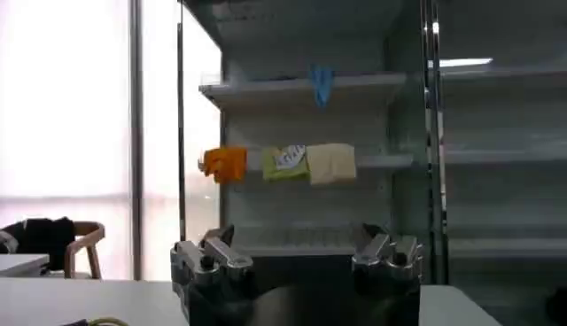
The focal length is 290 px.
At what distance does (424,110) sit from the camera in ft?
3.443

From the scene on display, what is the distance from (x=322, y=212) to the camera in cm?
154.8

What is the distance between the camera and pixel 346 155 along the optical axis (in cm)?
118.6

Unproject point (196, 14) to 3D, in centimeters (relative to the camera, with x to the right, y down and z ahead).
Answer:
(-41.4, -70.1, 132.9)

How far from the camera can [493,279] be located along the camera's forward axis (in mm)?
1403

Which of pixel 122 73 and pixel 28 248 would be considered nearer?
pixel 28 248

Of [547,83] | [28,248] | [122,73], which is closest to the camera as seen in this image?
[547,83]

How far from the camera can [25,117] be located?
210.8 centimetres

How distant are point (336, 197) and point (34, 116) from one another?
221.5 centimetres

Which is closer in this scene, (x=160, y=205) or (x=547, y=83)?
(x=547, y=83)

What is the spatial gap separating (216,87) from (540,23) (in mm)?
1490

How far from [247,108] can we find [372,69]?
709mm

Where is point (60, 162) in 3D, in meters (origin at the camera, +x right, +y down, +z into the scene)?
(-1.612, -0.044, 2.068)

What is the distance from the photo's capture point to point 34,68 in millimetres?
2100

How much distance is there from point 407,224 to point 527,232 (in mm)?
637

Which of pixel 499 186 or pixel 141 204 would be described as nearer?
pixel 499 186

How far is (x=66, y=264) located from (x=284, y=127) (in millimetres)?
1292

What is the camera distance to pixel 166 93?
1941mm

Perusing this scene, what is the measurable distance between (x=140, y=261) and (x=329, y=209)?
132.4 cm

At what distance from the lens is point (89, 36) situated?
204.2 cm

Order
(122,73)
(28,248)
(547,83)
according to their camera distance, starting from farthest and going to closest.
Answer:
1. (122,73)
2. (28,248)
3. (547,83)

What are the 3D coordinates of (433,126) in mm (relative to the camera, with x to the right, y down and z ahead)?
(518, -150, 1032)

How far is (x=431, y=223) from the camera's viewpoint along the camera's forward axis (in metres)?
1.052
